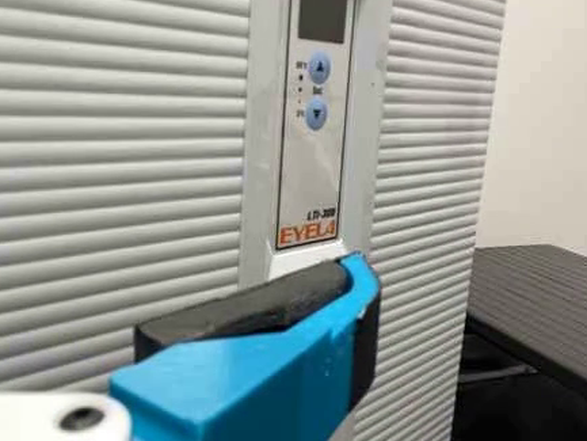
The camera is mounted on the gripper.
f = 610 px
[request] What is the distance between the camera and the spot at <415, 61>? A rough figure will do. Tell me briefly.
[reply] 11 in or so.
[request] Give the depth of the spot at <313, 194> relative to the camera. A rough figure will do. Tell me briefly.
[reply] 10 in or so.
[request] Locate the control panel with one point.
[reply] <317, 101>
